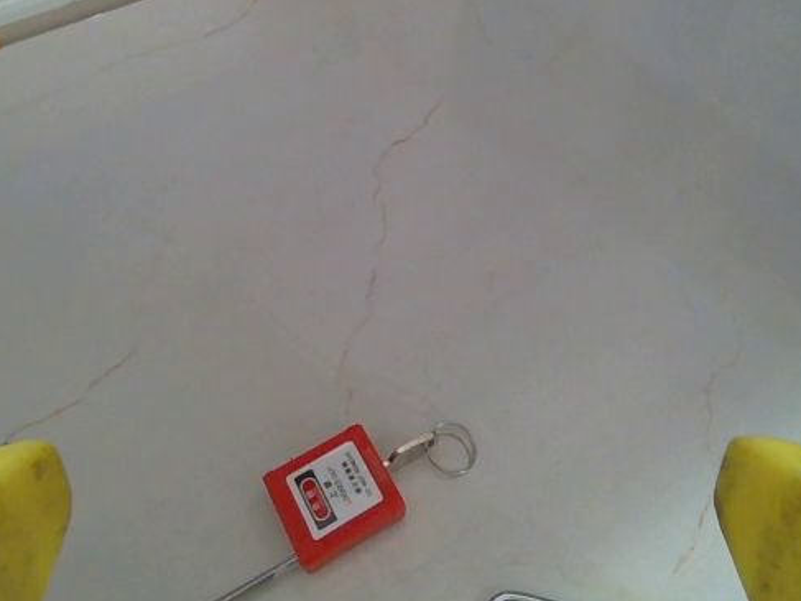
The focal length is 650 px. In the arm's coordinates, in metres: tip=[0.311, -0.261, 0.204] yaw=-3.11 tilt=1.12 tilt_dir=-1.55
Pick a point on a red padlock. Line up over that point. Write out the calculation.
Red padlock: pixel (333, 494)
Spot straight below the gripper: below the image
Offset right in the image ≈ -0.022 m
Offset up in the image ≈ 0.047 m
Image right, in the arm's axes = (cos(yaw), sin(yaw)) = (cos(-3.11), sin(-3.11)) = (-1.000, -0.032)
Image up, in the arm's axes = (-sin(yaw), cos(yaw)) = (0.032, -1.000)
Move = offset right × image right + offset up × image up = -0.022 × (-1.000, -0.032) + 0.047 × (0.032, -1.000) = (0.024, -0.046) m
Goal = tip + move = (0.311, -0.261) + (0.024, -0.046) = (0.335, -0.307) m
Length of the move = √(0.024² + (-0.046)²) = 0.052 m
Lined up to begin with (within 0.02 m)? 0.052 ≥ 0.02, so no
